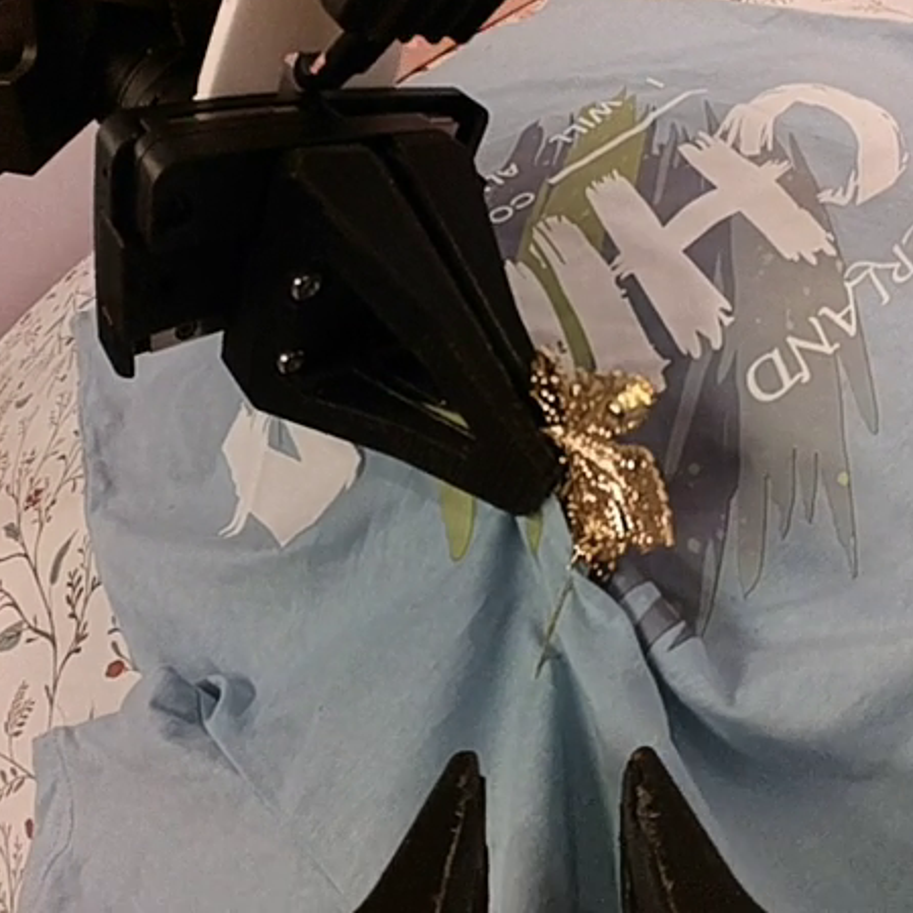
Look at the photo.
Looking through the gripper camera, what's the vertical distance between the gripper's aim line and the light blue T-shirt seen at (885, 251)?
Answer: 52 millimeters up
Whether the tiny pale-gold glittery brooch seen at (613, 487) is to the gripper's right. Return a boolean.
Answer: true
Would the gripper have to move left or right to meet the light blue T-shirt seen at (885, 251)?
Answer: right
